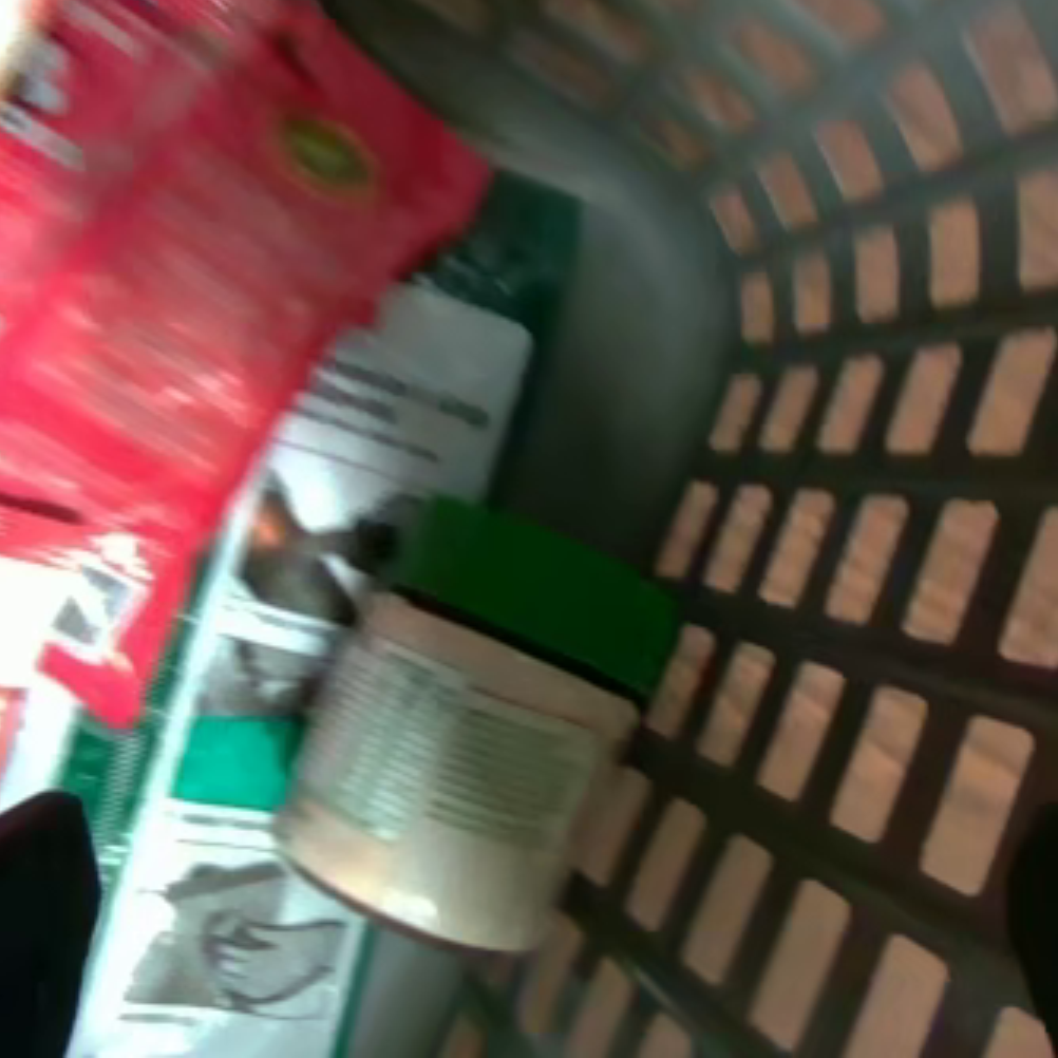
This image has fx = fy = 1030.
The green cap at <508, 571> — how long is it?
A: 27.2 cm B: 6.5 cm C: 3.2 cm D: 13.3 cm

B

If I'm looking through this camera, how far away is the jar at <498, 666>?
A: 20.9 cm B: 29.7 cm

A

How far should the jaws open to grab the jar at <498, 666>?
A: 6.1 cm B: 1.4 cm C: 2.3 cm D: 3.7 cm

A

